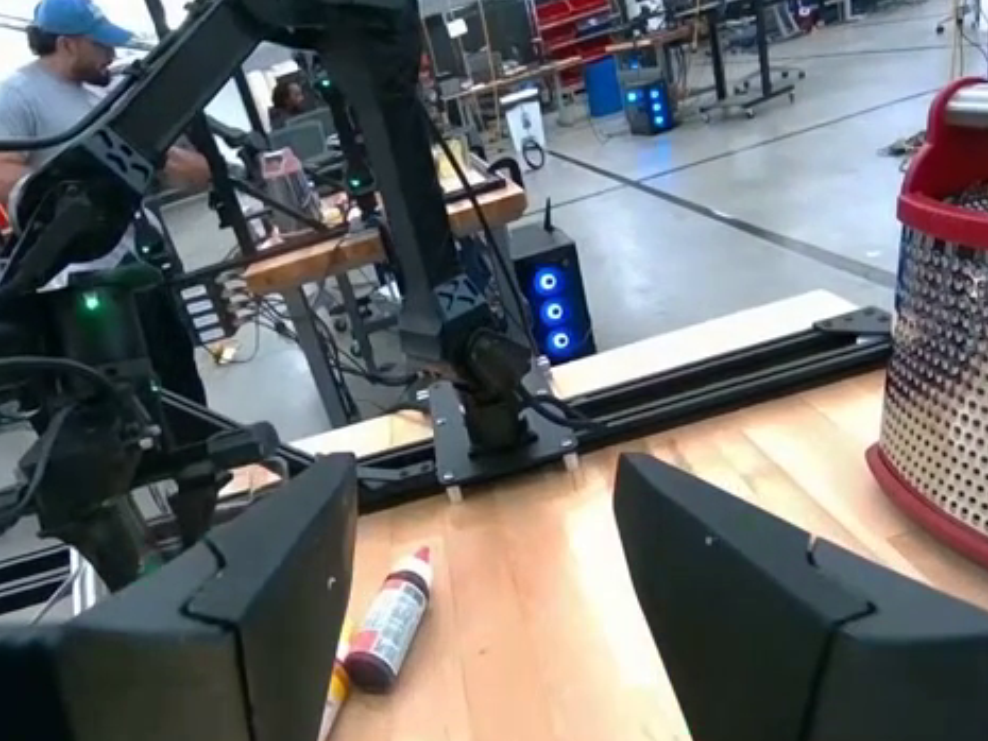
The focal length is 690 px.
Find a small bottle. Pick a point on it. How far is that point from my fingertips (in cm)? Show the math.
Where the fingertips would meet: pixel (497, 482), depth ~ 10.9 cm
Small bottle: pixel (383, 638), depth ~ 44.2 cm
Forward = object depth - fingertip depth = 44.2 - 10.9 = 33.3 cm
Right of the fingertips ~ -4.1 cm
Down from the fingertips ~ 15.7 cm
Distance = sqrt(forward**2 + right**2 + down**2) = sqrt(33.3**2 + (-4.1)**2 + 15.7**2) = 37.0 cm
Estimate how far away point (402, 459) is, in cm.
66.7
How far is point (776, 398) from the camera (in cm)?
60.7
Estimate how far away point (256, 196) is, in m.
1.90
